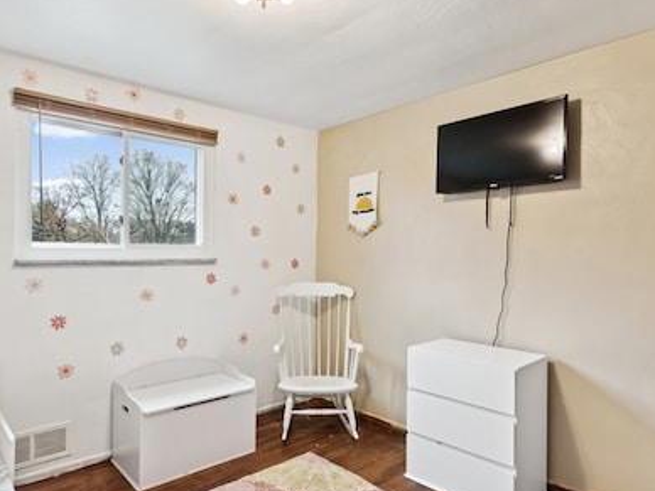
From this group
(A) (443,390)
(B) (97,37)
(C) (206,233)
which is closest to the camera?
(B) (97,37)

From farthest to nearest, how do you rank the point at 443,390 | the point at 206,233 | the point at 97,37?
the point at 206,233 > the point at 443,390 > the point at 97,37

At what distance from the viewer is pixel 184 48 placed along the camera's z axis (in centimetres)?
214

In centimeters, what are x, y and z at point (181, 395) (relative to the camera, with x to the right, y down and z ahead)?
(-85, 87, 249)

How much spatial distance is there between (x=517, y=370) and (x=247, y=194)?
81.9 inches

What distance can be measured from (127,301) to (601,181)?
2.65 metres

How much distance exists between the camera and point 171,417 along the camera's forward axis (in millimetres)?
2337

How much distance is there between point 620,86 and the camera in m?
2.20

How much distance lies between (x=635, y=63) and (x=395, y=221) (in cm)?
155

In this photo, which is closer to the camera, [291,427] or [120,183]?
[120,183]

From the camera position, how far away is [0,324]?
2137 millimetres

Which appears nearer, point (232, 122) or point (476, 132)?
point (476, 132)

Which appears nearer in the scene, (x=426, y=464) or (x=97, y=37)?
(x=97, y=37)

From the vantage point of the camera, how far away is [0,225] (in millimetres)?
2138

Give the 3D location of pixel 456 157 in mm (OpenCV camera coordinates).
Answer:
(766, -533, 2723)

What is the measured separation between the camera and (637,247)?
2156mm

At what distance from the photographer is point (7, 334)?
2.16 metres

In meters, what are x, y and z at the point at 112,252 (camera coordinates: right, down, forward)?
(-1.31, 0.04, 2.56)

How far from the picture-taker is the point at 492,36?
2.12 m

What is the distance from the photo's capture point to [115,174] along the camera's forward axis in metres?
2.62

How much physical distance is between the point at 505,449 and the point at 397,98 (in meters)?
2.15

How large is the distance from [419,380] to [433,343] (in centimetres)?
28

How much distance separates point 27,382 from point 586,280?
2.92 meters
